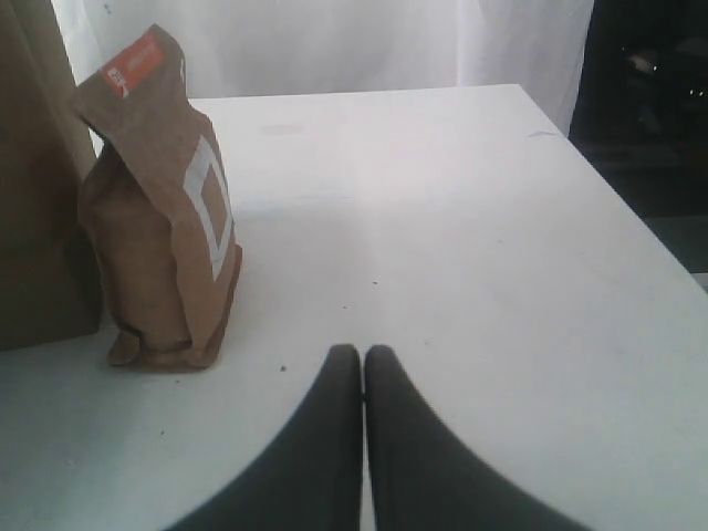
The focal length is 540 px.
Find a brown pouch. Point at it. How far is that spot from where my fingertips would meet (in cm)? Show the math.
Where the fingertips would meet: at (350, 388), depth ≈ 12.0 cm
Brown pouch: at (156, 218), depth ≈ 28.2 cm
Forward = object depth - fingertip depth = 28.2 - 12.0 = 16.2 cm
Right of the fingertips ≈ -10.0 cm
Down from the fingertips ≈ -4.5 cm
Total distance = sqrt(forward^2 + right^2 + down^2) = sqrt(16.2^2 + (-10.0)^2 + (-4.5)^2) = 19.6 cm
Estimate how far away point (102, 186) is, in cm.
28.0
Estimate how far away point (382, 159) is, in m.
0.57
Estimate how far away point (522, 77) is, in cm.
79.9
